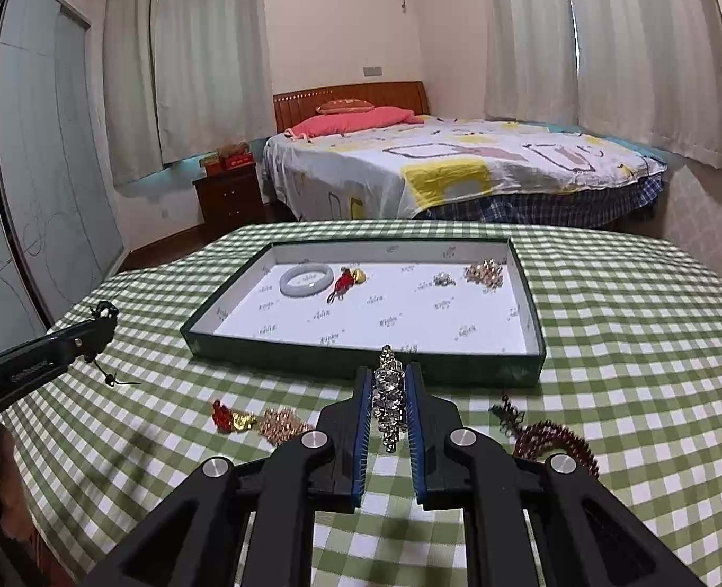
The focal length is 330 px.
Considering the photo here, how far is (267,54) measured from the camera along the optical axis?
1.875 metres

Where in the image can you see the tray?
[364,359]

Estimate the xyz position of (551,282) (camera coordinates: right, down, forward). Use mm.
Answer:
(220, -13, 333)

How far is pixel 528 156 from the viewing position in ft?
2.581

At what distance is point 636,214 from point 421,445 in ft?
5.857

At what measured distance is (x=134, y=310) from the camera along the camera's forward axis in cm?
42.0

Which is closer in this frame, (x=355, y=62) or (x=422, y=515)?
(x=422, y=515)

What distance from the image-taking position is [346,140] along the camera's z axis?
1442 millimetres

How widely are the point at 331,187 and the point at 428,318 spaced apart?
2.509 ft

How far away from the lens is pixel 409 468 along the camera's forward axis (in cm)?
18.2

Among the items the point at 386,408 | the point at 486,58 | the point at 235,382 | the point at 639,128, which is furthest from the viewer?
the point at 486,58

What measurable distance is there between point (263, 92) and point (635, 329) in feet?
8.383

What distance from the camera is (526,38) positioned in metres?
1.294

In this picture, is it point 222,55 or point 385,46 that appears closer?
point 222,55

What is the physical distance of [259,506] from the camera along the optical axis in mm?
56

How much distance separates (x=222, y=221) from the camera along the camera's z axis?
210.8cm

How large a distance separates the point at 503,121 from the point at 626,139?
0.927 metres

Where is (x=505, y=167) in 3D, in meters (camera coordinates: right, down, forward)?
(0.331, -0.297, 0.666)
